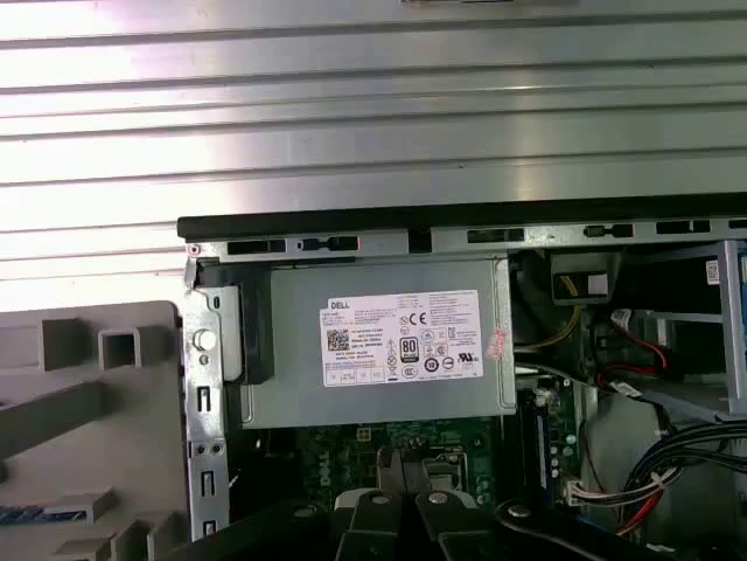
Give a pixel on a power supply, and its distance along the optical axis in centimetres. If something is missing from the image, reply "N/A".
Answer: <385, 339>, 22 cm
